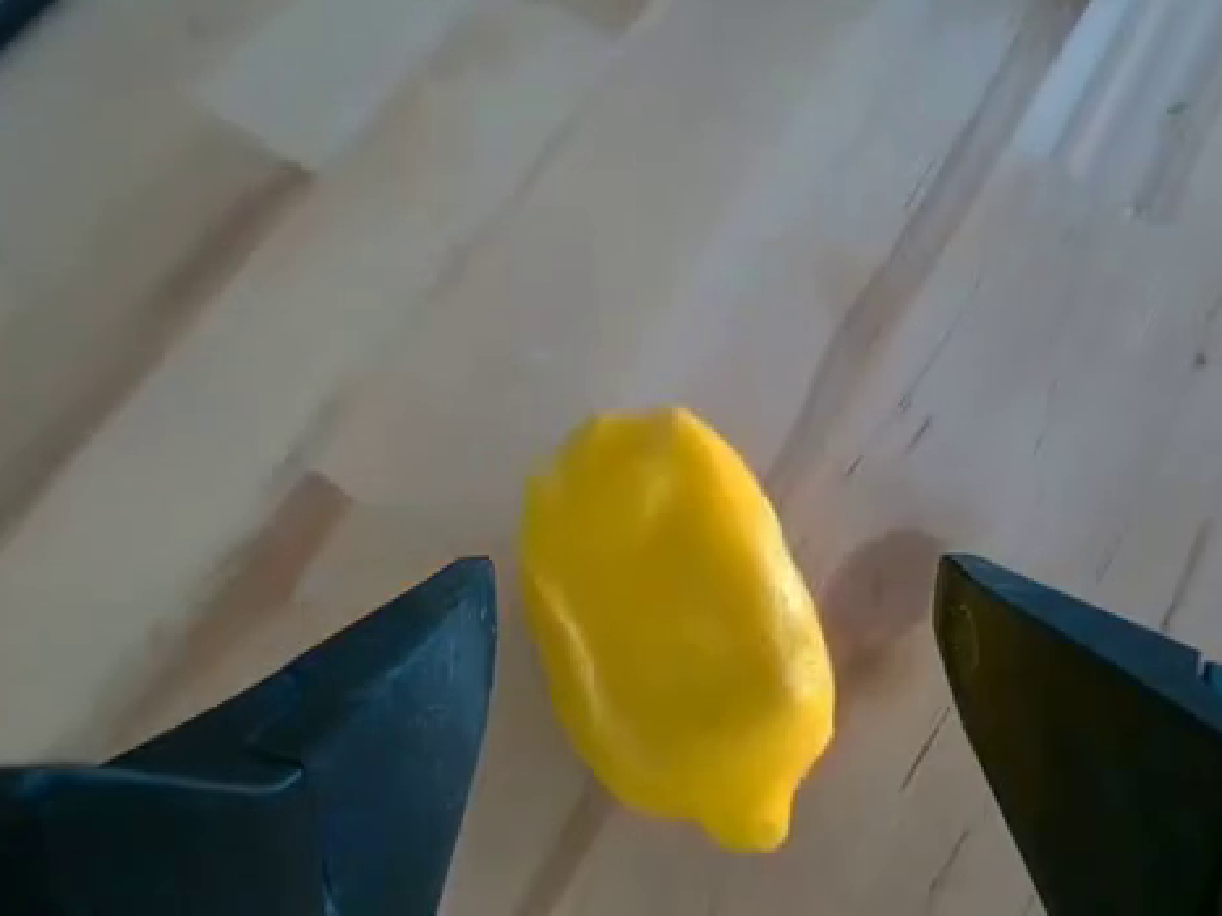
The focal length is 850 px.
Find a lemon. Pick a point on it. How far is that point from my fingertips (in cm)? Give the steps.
Where the fingertips would meet: pixel (734, 592), depth: about 10.9 cm
Lemon: pixel (673, 624), depth: about 11.7 cm
Ahead = object depth - fingertip depth = 11.7 - 10.9 = 0.8 cm
Right of the fingertips: about -0.8 cm
Down from the fingertips: about 0.6 cm
Distance = sqrt(ahead^2 + right^2 + down^2) = sqrt(0.8^2 + (-0.8)^2 + 0.6^2) = 1.3 cm
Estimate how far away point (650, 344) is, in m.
0.181
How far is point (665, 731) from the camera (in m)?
0.115
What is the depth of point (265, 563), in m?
0.168
